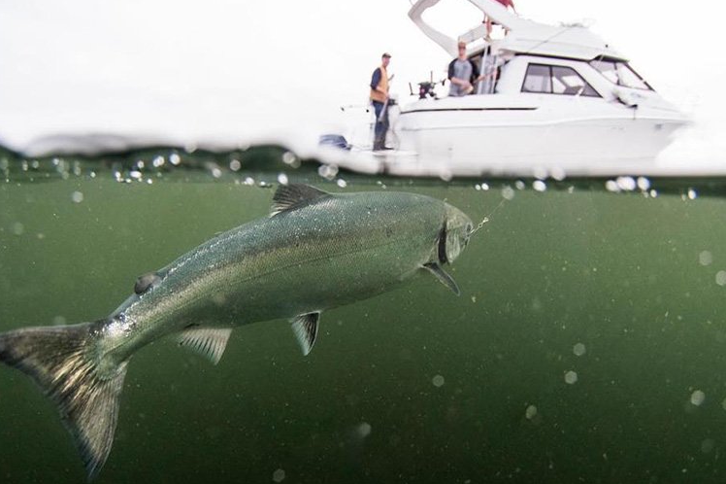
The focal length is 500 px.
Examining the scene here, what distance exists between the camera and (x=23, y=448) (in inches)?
508

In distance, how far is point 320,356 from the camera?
56.5 ft

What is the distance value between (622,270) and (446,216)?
24589 mm

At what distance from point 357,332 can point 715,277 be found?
59.1ft

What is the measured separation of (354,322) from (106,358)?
1251 cm

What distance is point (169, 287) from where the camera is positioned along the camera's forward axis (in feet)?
11.1

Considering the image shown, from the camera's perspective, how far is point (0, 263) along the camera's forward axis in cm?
1520

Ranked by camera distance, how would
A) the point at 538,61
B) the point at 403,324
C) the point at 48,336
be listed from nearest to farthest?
the point at 48,336 < the point at 538,61 < the point at 403,324

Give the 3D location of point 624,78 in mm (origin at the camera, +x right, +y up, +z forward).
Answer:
(4739, 2965, 9134)

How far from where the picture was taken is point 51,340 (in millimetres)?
3100

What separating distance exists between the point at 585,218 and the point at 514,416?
24.1 ft

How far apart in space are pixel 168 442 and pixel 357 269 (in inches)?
437

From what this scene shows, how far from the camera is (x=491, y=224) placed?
17.2m

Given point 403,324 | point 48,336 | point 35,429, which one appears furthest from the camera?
point 403,324

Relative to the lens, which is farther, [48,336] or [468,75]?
[468,75]

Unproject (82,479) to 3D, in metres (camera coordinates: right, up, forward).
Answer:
(-6.42, -5.42, 11.33)

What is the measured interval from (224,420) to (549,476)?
958 centimetres

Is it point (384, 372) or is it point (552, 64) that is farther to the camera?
point (384, 372)

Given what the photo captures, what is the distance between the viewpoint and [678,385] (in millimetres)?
30842

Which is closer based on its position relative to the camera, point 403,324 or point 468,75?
point 468,75

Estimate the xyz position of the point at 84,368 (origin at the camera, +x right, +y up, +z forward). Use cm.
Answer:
(-177, -81, 316)

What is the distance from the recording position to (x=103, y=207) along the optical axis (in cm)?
1384

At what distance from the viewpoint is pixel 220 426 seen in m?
13.7
